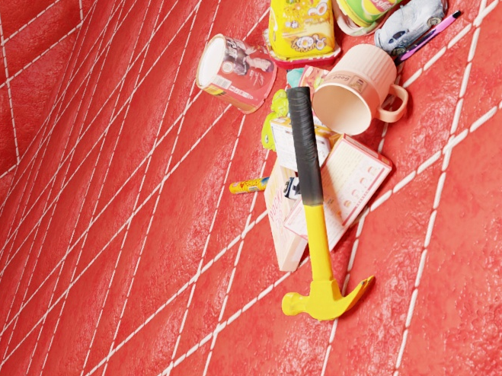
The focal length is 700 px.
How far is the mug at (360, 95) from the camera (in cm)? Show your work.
Edge pixels: (311, 97), (408, 97)
Real span: about 12.9 cm
Span in the image = 408 - 311 = 97 px
Depth = focal length * real span / span in the image = 700 * 12.9 / 97 = 93.1 cm
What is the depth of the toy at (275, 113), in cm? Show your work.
Edge pixels: (286, 90), (265, 149)
Real span: about 10.6 cm
Span in the image = sqrt((286 - 265)^2 + (149 - 90)^2) = 63 px
Depth = focal length * real span / span in the image = 700 * 10.6 / 63 = 117.8 cm
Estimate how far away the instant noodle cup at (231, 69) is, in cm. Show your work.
Edge pixels: (201, 54), (271, 91)
Real span: about 14.6 cm
Span in the image = sqrt((271 - 201)^2 + (91 - 54)^2) = 79 px
Depth = focal length * real span / span in the image = 700 * 14.6 / 79 = 129.4 cm
